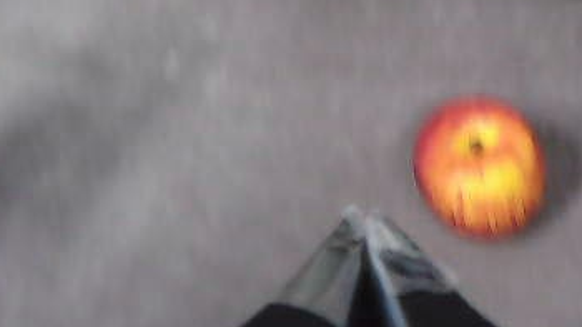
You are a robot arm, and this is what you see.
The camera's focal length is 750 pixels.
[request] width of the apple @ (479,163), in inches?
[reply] About 2.7 in
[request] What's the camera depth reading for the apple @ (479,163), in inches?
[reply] About 15.1 in
